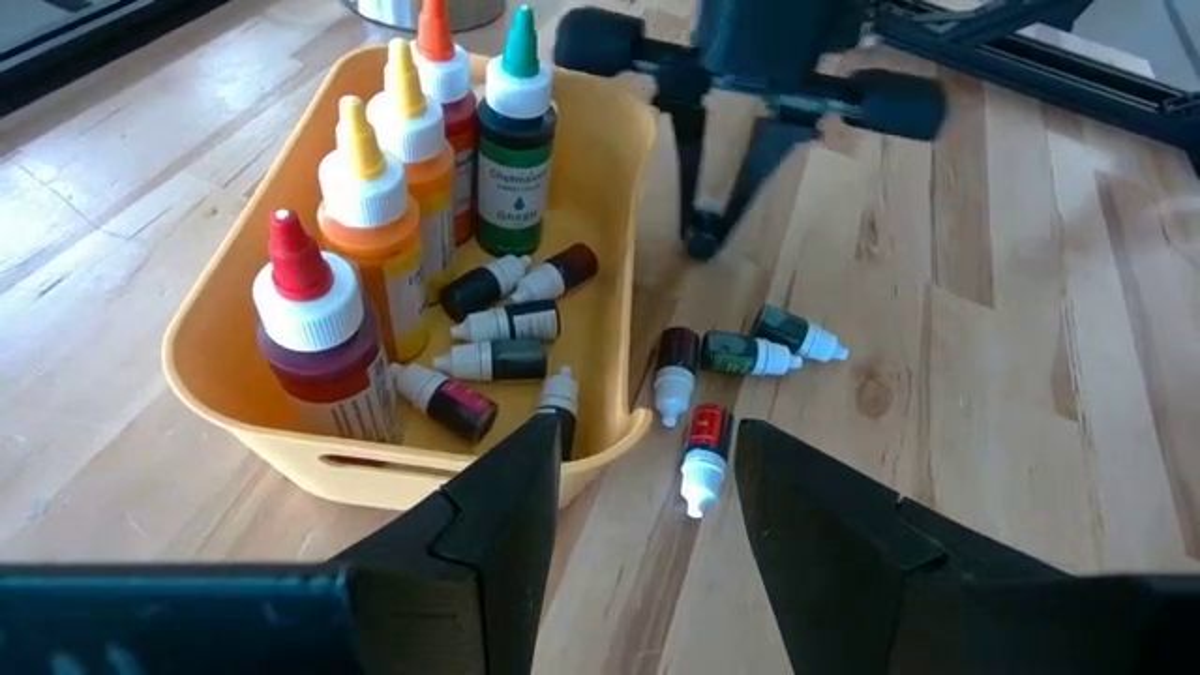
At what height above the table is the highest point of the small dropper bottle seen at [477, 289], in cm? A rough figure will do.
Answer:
Its top is 2 centimetres up.
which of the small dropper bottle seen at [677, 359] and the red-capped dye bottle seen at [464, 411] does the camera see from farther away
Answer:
The small dropper bottle.
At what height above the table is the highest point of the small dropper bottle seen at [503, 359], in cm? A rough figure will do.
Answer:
Its top is 2 centimetres up.
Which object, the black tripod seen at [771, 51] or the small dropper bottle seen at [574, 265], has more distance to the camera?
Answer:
The small dropper bottle is further away.
